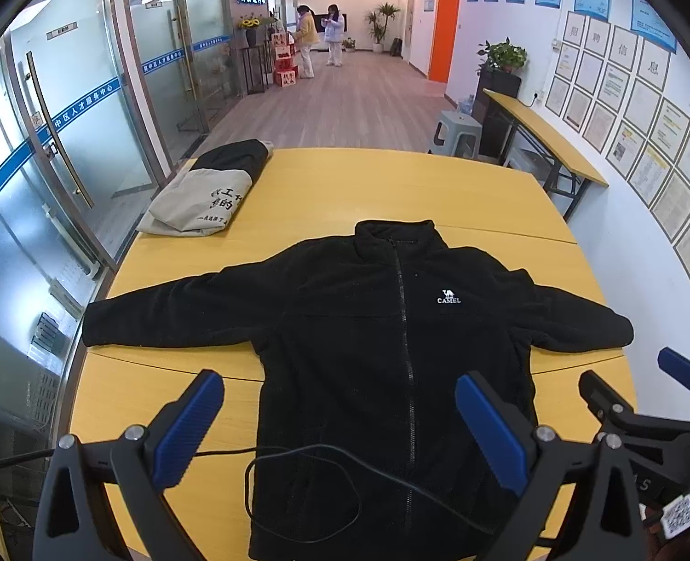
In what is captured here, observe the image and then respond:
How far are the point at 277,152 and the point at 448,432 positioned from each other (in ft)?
3.085

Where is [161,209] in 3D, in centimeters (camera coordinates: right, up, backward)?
(-48.6, 19.4, -61.9)

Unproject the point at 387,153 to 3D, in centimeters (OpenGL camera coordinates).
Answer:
(14.5, 43.9, -89.5)

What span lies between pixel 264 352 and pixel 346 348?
0.142 metres

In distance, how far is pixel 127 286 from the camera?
54.7 cm

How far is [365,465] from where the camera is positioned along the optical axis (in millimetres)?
360

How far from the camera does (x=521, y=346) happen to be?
18.72 inches

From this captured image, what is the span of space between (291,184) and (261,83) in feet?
12.860

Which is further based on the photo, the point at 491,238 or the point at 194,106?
the point at 194,106

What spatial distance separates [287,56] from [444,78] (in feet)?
8.851

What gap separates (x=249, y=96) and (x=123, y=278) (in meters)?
3.976

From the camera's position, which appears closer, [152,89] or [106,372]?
[106,372]

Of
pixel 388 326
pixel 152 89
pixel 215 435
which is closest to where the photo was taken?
pixel 215 435

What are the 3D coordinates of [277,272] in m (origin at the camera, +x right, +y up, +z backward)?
(-0.136, 0.016, -0.556)

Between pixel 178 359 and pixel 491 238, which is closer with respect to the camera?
pixel 178 359

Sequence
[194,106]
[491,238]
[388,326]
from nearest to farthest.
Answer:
[388,326] < [491,238] < [194,106]

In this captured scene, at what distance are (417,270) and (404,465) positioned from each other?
381 mm

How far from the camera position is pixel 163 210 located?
0.620 meters

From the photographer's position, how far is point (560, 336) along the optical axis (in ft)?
1.610

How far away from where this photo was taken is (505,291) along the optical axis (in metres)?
0.552

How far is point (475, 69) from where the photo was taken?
8.059 feet

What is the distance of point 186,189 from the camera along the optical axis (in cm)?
66.5

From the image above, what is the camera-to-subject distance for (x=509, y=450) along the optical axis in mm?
68
